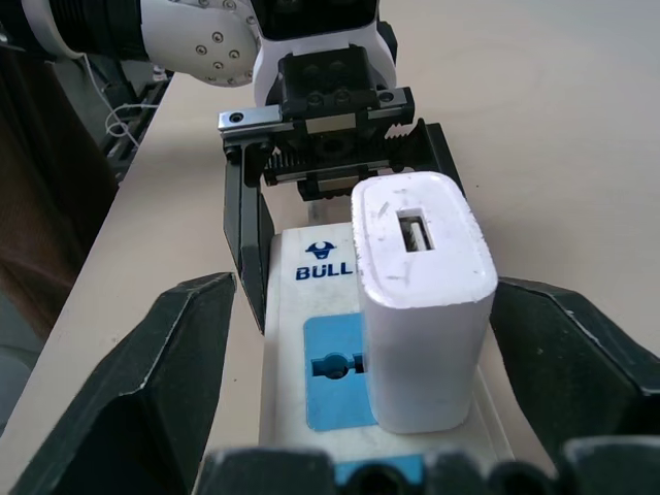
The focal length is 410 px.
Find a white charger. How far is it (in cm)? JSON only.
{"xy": [427, 277], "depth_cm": 7.6}
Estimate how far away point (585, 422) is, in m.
0.07
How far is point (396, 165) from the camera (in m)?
0.18
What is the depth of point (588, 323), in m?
0.07
